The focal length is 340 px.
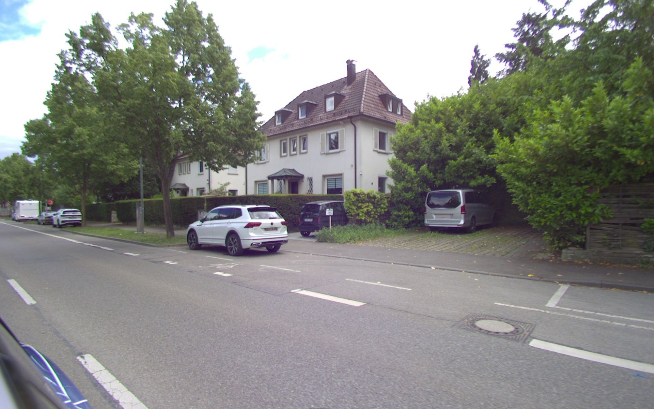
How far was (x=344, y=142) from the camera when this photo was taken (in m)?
21.5

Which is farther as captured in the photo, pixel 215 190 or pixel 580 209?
pixel 215 190

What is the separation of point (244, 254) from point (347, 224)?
4869mm

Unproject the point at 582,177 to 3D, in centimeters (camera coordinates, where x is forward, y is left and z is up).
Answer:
(768, -589, 57)

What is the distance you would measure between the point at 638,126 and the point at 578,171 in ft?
4.33

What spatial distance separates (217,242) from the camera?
1169 centimetres

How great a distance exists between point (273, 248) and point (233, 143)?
20.6 feet

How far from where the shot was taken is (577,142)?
7150 mm

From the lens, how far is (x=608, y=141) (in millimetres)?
6894

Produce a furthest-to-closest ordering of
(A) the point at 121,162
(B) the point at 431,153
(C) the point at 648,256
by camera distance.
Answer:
(A) the point at 121,162 → (B) the point at 431,153 → (C) the point at 648,256

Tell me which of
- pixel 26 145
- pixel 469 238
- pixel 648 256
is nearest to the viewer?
pixel 648 256

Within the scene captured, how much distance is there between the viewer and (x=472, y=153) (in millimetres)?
15636

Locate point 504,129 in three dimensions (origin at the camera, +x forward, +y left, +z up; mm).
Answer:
(15371, -8279, 3267)

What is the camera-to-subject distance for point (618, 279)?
643 cm

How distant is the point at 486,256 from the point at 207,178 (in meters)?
30.3

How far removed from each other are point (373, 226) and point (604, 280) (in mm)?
8876

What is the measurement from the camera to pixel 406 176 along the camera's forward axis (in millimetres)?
16114

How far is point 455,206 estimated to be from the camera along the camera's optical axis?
46.5 feet

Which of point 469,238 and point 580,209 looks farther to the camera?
point 469,238

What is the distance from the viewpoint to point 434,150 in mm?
16092

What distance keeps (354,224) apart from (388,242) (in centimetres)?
219

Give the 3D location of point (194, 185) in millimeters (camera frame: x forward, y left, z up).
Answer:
(36491, 13682, 1817)

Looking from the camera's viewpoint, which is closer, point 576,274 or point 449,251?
point 576,274
